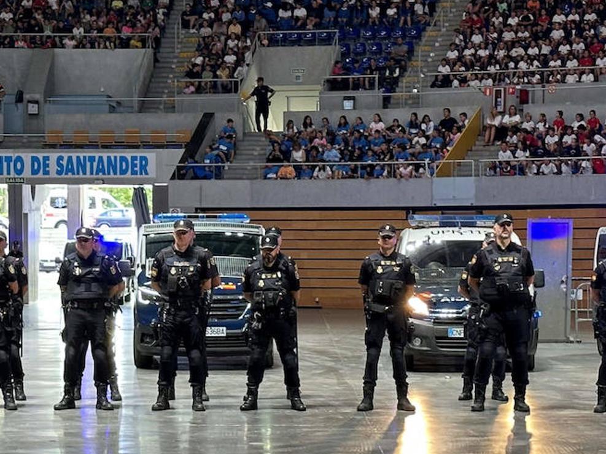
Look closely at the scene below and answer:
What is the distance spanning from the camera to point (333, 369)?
1883cm

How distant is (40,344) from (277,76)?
17763mm

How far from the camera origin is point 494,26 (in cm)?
3637

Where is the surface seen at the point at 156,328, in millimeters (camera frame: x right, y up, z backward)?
(-1585, -1102, -14499)

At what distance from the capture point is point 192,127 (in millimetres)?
35784

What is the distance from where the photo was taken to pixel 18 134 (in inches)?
1389

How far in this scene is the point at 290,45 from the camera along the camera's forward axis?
3878 cm

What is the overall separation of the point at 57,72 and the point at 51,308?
9.40 meters

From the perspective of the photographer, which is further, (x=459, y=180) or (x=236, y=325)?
(x=459, y=180)

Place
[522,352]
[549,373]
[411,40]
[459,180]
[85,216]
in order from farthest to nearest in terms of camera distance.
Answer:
[85,216] → [411,40] → [459,180] → [549,373] → [522,352]

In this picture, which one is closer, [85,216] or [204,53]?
[204,53]

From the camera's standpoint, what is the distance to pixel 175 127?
118ft

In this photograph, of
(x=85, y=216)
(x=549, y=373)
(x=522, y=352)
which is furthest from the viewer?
(x=85, y=216)

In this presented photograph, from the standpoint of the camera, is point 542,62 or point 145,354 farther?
point 542,62

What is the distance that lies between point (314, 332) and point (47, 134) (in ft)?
40.3

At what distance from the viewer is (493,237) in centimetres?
1735

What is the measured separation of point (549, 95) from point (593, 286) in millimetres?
20341

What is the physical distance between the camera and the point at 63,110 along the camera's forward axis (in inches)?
1446

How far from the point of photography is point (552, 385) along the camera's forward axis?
16623 millimetres

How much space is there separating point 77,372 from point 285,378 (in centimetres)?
223

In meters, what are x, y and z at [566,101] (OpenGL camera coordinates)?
(6.69, 3.19, -33.82)

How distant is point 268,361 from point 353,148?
48.0ft

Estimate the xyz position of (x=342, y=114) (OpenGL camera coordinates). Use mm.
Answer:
(1040, 2982, -35297)
